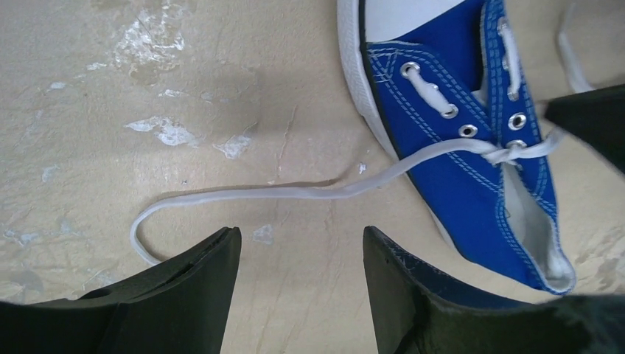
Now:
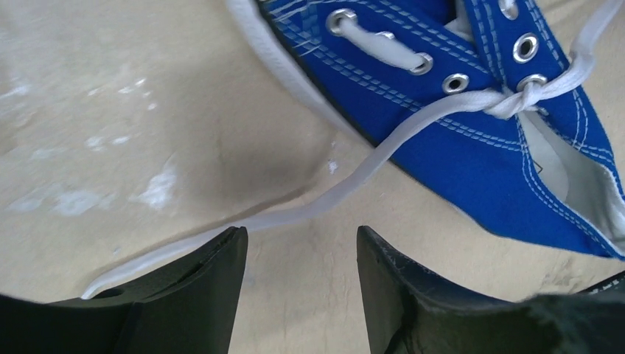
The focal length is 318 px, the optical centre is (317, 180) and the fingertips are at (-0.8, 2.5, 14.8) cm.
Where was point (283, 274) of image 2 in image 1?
[296, 243]
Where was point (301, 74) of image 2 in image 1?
[370, 94]
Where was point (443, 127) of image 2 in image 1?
[450, 159]
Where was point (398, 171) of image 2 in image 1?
[409, 184]
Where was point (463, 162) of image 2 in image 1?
[459, 188]
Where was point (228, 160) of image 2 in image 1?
[291, 139]
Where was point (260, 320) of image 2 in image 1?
[264, 278]
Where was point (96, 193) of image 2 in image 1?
[192, 133]
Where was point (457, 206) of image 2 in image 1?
[443, 225]
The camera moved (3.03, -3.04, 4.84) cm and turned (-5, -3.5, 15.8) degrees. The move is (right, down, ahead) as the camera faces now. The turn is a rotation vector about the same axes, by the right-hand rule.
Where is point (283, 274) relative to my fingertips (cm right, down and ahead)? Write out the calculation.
In image 1: (296, 243)
Lens distortion: small
Corrected for the turn = (296, 243) rotated by (5, 3.5, -15.8) degrees = (329, 216)
Parallax in y = 216 - 274 = -58 px
Pixels from centre = 216 - 180 = 36 px
Depth = (focal length × move down - pixels from centre × move ahead) / parallax = (318 × (-3.04) - 36 × 4.84) / (-58) = (-966.72 - 174.24) / (-58) = -1140.96 / (-58) = 19.7 cm
Right of the camera = (x - centre x) × depth / focal length = (283 - 317) × 19.7 / 318 = -2.1 cm
Down from the camera = (y - centre y) × depth / focal length = (274 - 180) × 19.7 / 318 = 5.8 cm
From the fingertips = (right, down, depth) - fingertips = (-2.1, 5.8, 19.7) - (-0.8, 2.5, 14.8) = (-1.3, 3.3, 4.9) cm
Between the fingers? no
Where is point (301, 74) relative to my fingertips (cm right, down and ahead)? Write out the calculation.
In image 1: (370, 94)
Lens distortion: small
Corrected for the turn = (370, 94) rotated by (5, 3.5, -15.8) degrees = (361, 48)
Parallax in x = 361 - 301 = 60 px
Pixels from centre = 361 - 317 = 44 px
Depth = (focal length × move right - pixels from centre × move ahead) / parallax = (318 × 3.03 - 44 × 4.84) / 60 = (963.54 - 212.96) / 60 = 750.58 / 60 = 12.5 cm
Right of the camera = (x - centre x) × depth / focal length = (301 - 317) × 12.5 / 318 = -0.6 cm
Down from the camera = (y - centre y) × depth / focal length = (74 - 180) × 12.5 / 318 = -4.2 cm
From the fingertips = (right, down, depth) - fingertips = (-0.6, -4.2, 12.5) - (-0.8, 2.5, 14.8) = (0.2, -6.7, -2.3) cm
Between the fingers? no
